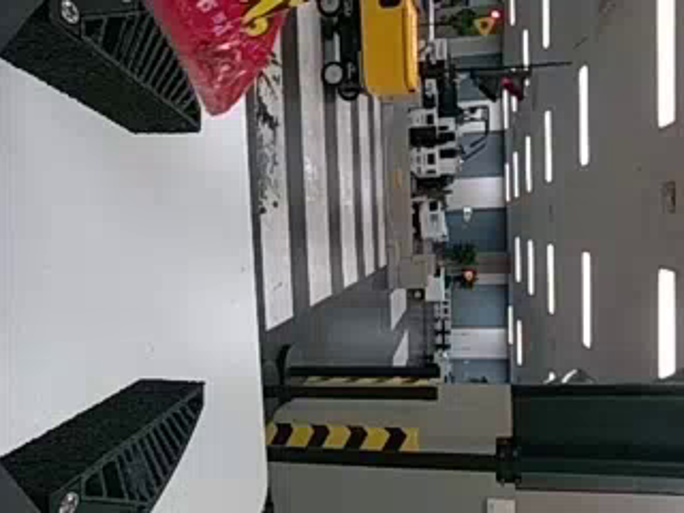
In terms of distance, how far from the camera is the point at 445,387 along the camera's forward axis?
2.846 meters

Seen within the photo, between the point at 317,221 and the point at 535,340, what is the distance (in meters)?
7.609

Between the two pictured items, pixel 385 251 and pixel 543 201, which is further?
pixel 543 201

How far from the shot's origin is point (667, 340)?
3548 millimetres

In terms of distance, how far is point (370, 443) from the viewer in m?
2.188

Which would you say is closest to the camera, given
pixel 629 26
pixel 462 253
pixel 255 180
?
pixel 255 180

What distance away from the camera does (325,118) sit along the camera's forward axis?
3678mm

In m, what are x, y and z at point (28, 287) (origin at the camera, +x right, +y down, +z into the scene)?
(-0.195, 0.019, 0.303)

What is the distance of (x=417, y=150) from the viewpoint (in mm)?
8877

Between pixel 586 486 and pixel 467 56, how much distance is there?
511.95 inches

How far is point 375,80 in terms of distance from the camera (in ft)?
11.705

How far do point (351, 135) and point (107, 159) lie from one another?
4.273 metres

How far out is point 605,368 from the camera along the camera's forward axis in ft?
16.878

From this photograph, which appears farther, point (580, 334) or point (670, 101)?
point (580, 334)

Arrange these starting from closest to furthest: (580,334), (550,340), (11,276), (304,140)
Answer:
(11,276), (304,140), (580,334), (550,340)

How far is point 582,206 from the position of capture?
5.966 m

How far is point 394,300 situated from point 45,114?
679.6cm

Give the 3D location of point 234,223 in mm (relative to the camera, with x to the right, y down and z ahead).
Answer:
(-127, -39, 561)

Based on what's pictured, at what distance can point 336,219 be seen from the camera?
3883mm

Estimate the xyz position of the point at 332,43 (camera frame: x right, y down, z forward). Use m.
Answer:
(-0.077, -1.804, 3.927)

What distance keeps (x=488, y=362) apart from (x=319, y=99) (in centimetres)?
1044.2

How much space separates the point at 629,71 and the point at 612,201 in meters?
1.336
